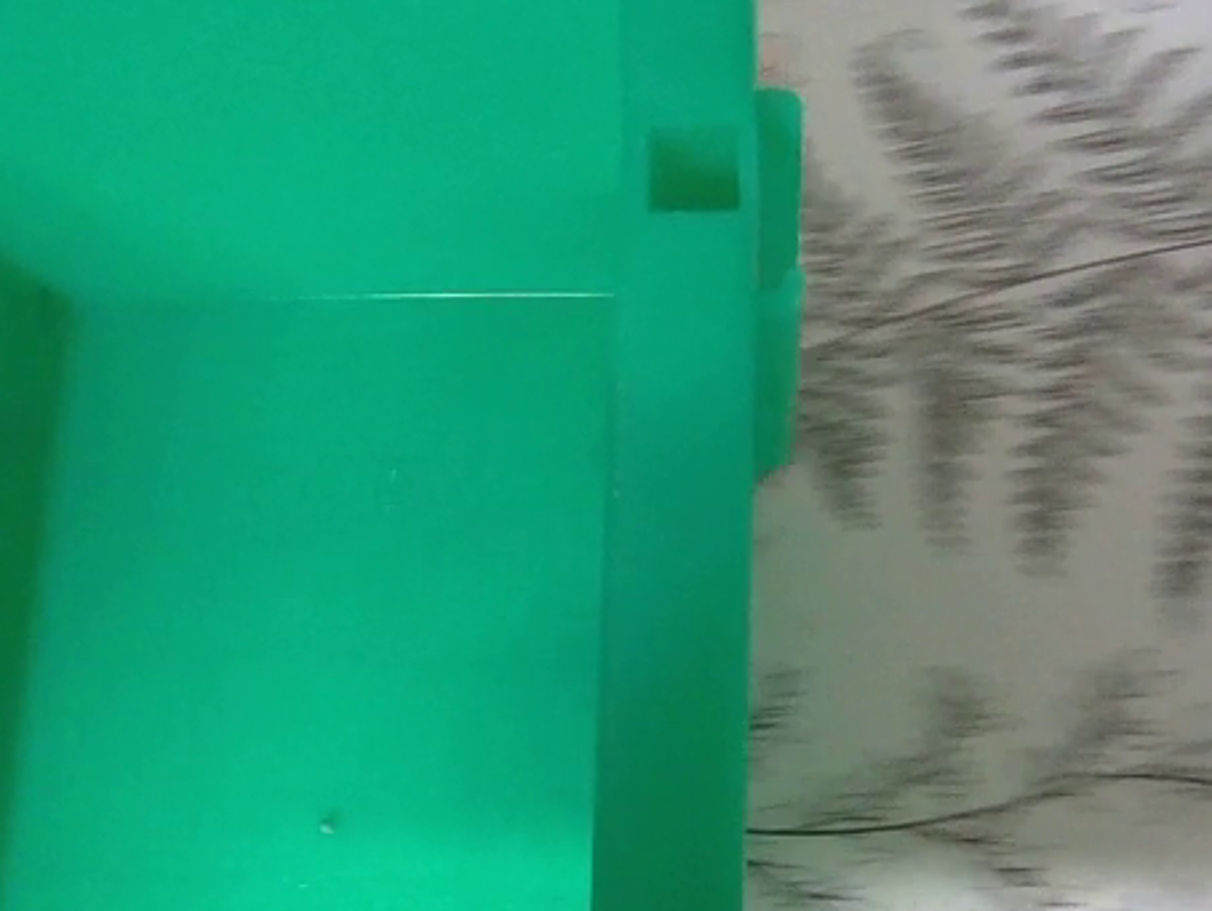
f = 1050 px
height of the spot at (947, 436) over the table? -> 0.0 cm
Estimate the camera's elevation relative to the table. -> 14.4 cm
